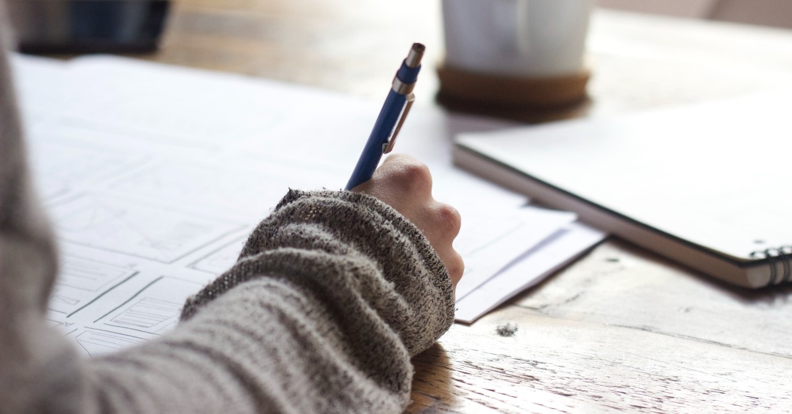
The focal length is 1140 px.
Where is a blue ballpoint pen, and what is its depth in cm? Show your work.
Location: (389, 117)
Endpoints: (351, 189), (422, 44)
Span in pixels = sqrt((422 - 351)**2 + (189 - 44)**2) = 161 px
Actual span ~ 8.9 cm
Depth = focal length * actual span / span in pixels = 1140 * 8.9 / 161 = 63.0 cm
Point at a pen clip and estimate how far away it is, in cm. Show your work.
Location: (398, 125)
Endpoints: (385, 153), (412, 94)
Span in pixels = sqrt((412 - 385)**2 + (153 - 94)**2) = 65 px
Actual span ~ 3.6 cm
Depth = focal length * actual span / span in pixels = 1140 * 3.6 / 65 = 63.1 cm
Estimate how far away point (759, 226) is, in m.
0.717
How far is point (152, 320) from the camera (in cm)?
62.8
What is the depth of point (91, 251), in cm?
71.8
